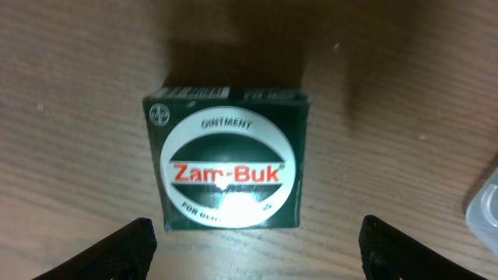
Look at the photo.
The approach depth from the fingertips to the dark green Zam-Buk ointment box at (x=226, y=159) is about 0.013 m.
To line the gripper up with the dark green Zam-Buk ointment box at (x=226, y=159), it should move 0.008 m left and 0.023 m up.
